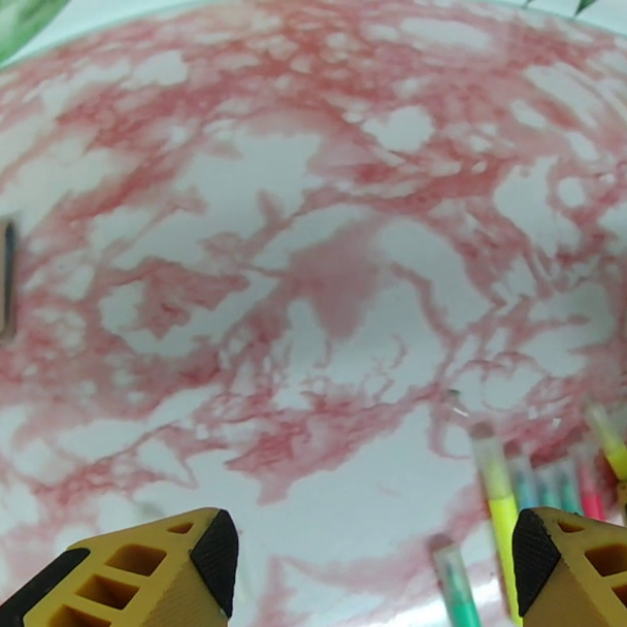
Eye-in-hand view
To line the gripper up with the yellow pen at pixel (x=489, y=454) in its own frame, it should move 6.3 centimeters to the right and 9.2 centimeters down.
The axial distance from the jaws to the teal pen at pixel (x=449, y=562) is 6.8 centimeters.
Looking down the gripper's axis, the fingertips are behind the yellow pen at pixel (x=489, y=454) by 11.5 centimeters.
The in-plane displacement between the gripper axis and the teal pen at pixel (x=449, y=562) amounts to 3.9 centimeters to the right and 13.2 centimeters down.
